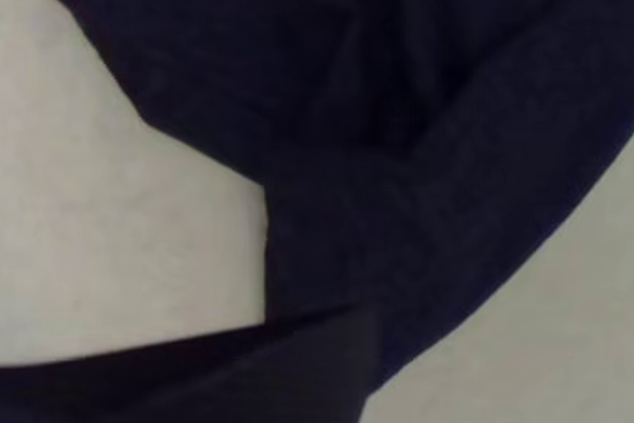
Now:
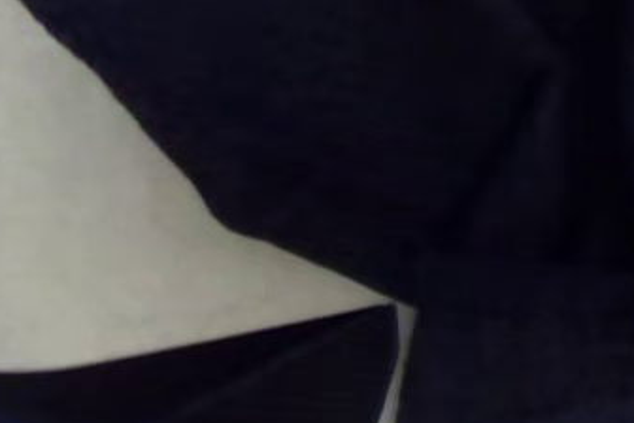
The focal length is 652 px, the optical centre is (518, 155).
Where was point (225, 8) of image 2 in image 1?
out of view
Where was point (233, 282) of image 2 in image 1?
[149, 172]
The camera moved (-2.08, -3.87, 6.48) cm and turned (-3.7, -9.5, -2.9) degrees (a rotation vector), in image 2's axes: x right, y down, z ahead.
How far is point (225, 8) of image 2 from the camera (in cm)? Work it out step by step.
Match in image 1: out of view, so can't triangulate
Estimated depth ≈ 10.4 cm
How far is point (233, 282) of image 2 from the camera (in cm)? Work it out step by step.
Match in image 1: (149, 172)
Lens distortion: too large to triangulate
Estimated depth ≈ 12.8 cm
